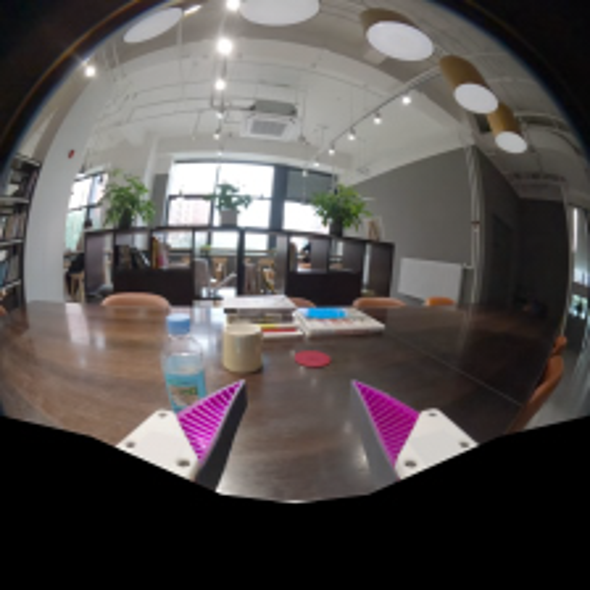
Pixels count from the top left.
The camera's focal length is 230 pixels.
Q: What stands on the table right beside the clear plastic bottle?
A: A beige cup stands next to the bottle.
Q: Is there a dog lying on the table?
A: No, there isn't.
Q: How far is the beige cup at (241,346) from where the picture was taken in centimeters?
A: 45 cm
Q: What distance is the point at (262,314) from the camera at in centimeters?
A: 71 cm
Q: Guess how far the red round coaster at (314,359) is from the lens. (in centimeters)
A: 54 cm
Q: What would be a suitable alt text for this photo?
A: A two-fingered gripper reaches over a wooden table in a bright room with plants and hanging lights.
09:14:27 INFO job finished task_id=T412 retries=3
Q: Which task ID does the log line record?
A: T412
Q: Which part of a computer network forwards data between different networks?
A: A router
